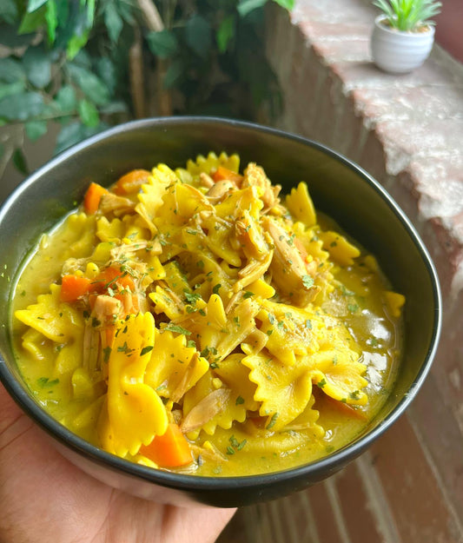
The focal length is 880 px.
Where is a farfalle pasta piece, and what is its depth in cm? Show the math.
Position in the image: (131, 389)
Endpoints: (124, 455), (136, 314)
Size in pixels = √((136 − 124)² + (455 − 314)²) = 142 px
Real size ≈ 4.7 cm
Depth = focal length × real size ÷ size in pixels = 880 × 4.7 ÷ 142 = 29.1 cm
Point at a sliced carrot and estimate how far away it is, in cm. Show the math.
Position in the image: (168, 448)
Endpoints: (140, 452), (188, 446)
Size in pixels = √((188 − 140)² + (452 − 446)²) = 48 px
Real size ≈ 1.6 cm
Depth = focal length × real size ÷ size in pixels = 880 × 1.6 ÷ 48 = 29.3 cm
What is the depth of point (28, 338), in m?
0.317
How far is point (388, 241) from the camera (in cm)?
35.8
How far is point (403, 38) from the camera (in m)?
0.420
